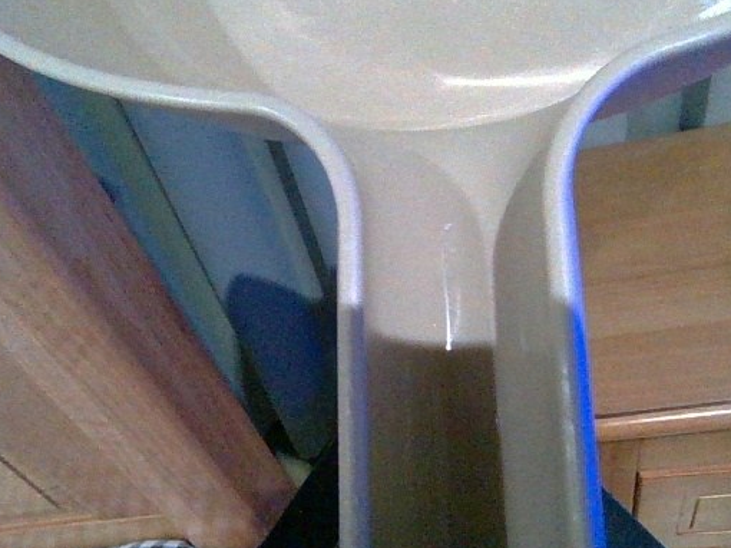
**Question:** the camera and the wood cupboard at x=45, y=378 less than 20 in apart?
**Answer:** yes

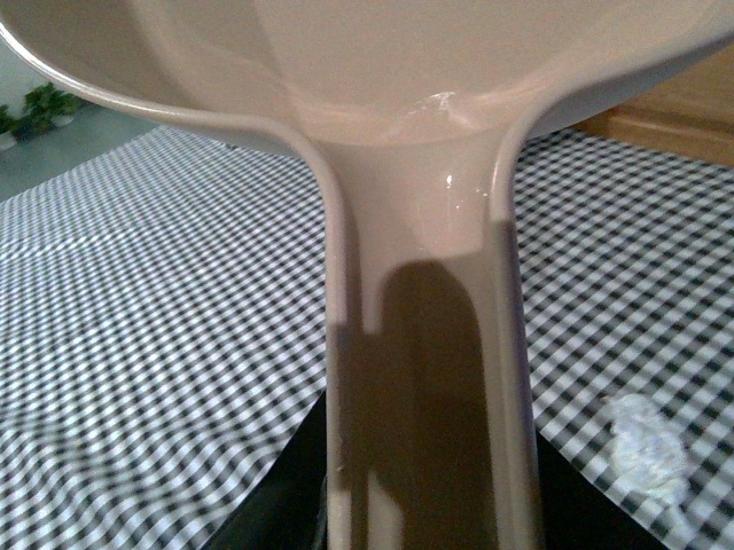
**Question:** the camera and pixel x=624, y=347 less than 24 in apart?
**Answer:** yes

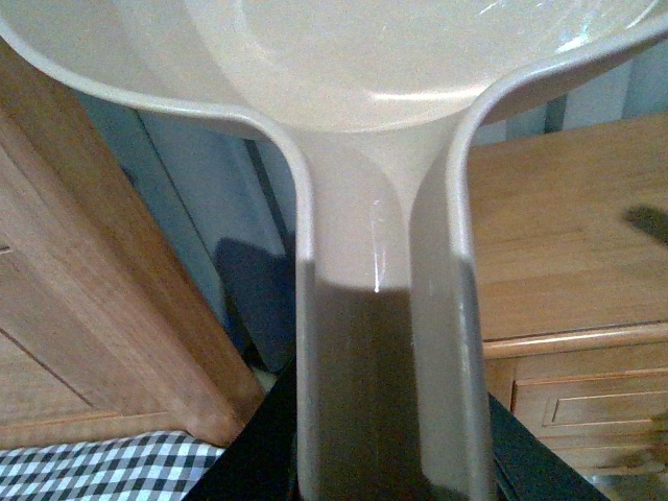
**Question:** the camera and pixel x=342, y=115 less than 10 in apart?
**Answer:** yes

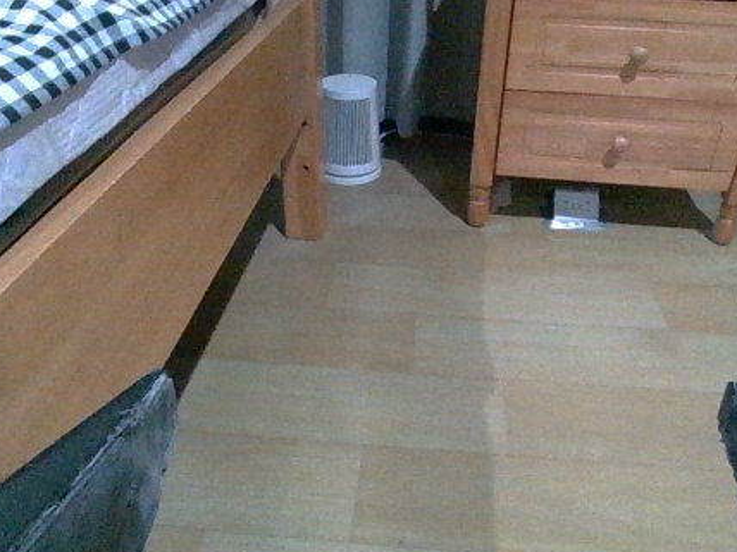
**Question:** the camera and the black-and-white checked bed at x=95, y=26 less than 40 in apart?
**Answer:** yes

